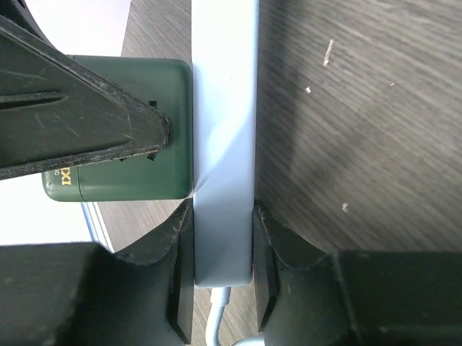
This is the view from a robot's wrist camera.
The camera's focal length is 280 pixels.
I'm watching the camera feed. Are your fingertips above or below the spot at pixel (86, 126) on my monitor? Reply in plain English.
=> The fingertips appear below the spot at pixel (86, 126) in the 2D image.
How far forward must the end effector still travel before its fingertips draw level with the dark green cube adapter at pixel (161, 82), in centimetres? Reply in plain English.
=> Only counting the approach direction, the dark green cube adapter at pixel (161, 82) is forward of the fingertip plane by 1.4 cm.
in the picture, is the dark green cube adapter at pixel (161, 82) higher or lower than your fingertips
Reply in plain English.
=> The dark green cube adapter at pixel (161, 82) is higher in the picture.
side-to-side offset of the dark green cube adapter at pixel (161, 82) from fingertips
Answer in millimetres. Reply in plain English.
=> To be in line with the dark green cube adapter at pixel (161, 82), the fingertips should slide 25 mm left.
